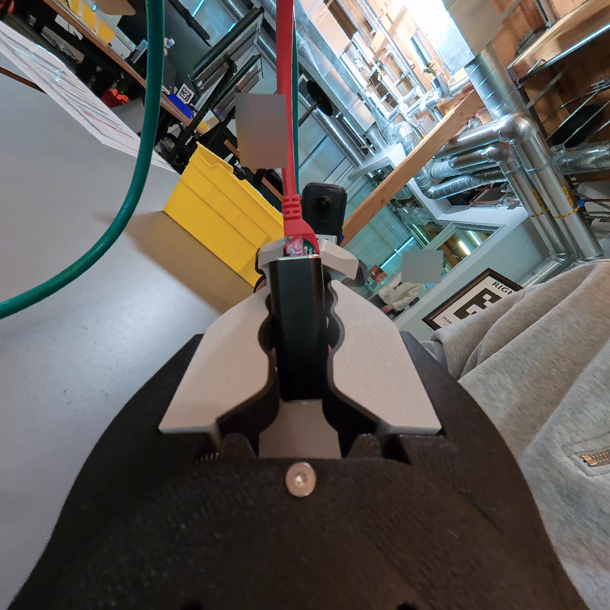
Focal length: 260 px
How far away does the spot at pixel <190, 88> sit from the point where this was shot?
Answer:
414.6 cm
So how far is the spot at pixel <151, 279> from the spot at pixel <178, 343>?
Answer:
7.2 cm
Estimate how far from the lens the black switch at <298, 330> is.
Answer:
10.1 cm
How far is the spot at pixel <603, 72> located from the black switch at <298, 330>?
Answer:
375.8 cm
depth of the spot at pixel <603, 72>
Answer:
213.3 cm
If you stretched a string from the spot at pixel <572, 224> straight to the spot at pixel <283, 350>, how long would it be?
Answer:
331.9 cm
So how far away from us is the spot at pixel <283, 350> in this picture?
Answer:
10.2 cm
